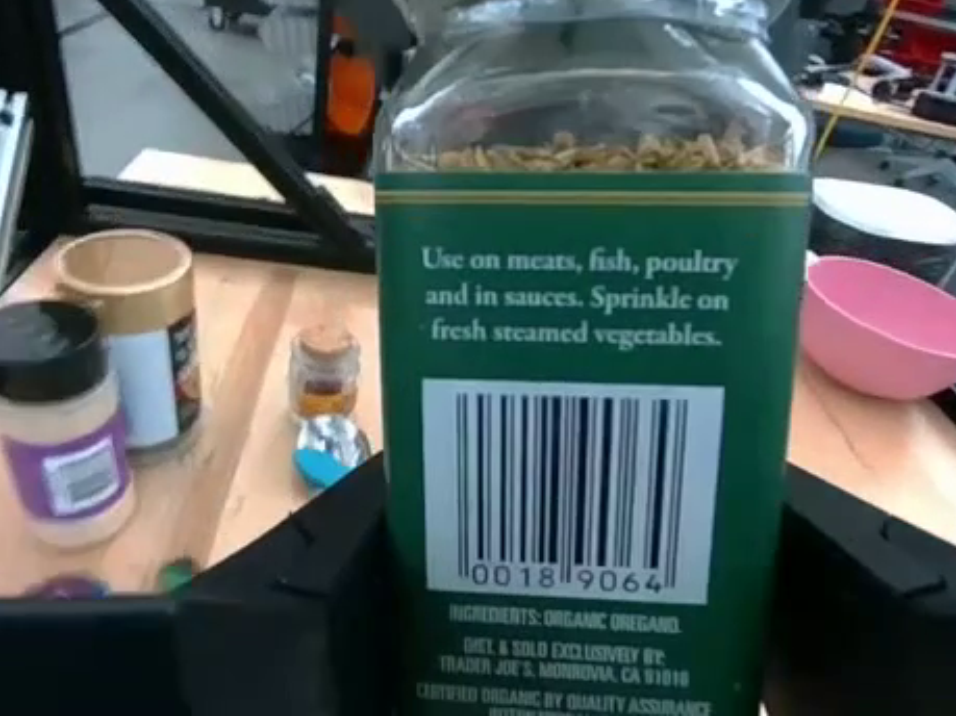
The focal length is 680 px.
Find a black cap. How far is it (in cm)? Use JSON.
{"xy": [36, 338], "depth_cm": 26.1}
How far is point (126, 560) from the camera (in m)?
0.313
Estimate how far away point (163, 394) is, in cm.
33.4
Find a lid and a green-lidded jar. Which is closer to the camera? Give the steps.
Lid: at (888, 213), depth ≈ 175.2 cm
Green-lidded jar: at (590, 161), depth ≈ 6.7 cm
Depths: 6.7 < 175.2
Answer: green-lidded jar
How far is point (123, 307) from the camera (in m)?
0.297
